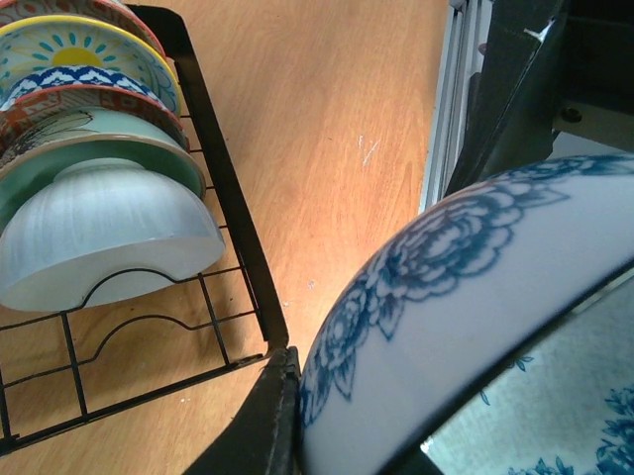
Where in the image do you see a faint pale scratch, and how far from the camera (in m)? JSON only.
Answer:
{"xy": [369, 148], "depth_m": 0.433}

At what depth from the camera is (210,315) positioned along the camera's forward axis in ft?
0.961

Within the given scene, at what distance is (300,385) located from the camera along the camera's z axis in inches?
2.96

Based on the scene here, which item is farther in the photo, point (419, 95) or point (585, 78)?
point (419, 95)

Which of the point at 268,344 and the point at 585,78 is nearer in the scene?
the point at 585,78

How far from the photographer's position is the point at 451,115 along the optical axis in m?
0.512

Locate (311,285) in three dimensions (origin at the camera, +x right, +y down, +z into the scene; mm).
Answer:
(-2, 45, 346)

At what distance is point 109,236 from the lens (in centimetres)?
18.0

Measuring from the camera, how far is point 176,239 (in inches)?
7.99

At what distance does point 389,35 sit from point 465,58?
12.8 cm

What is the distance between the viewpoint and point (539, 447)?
88 mm

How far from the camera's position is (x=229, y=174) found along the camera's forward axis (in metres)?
0.284

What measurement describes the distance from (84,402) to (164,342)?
62 millimetres

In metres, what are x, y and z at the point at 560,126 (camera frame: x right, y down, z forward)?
(0.097, -0.043, 0.151)

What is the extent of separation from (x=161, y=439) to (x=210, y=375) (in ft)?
0.182

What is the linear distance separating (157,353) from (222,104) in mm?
238

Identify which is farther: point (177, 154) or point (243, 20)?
point (243, 20)

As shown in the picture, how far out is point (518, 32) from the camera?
0.368 ft
